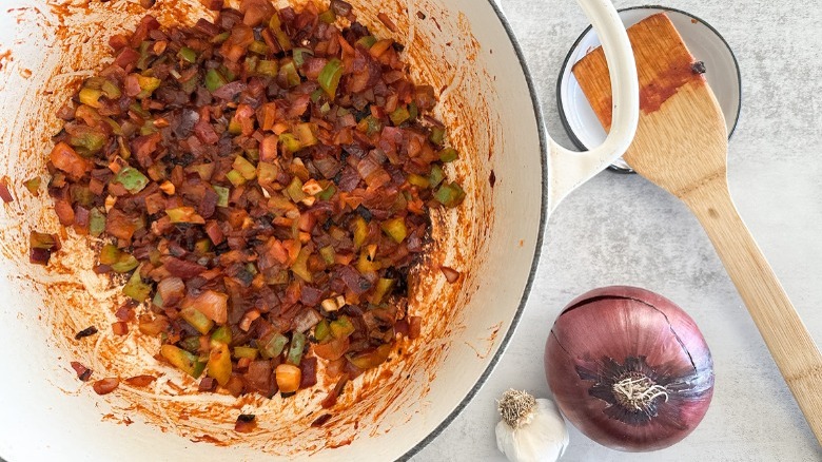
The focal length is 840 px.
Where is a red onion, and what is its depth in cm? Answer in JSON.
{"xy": [629, 368], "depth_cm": 42.6}
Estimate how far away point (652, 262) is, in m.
0.483
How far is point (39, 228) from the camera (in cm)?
46.4
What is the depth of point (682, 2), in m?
0.483
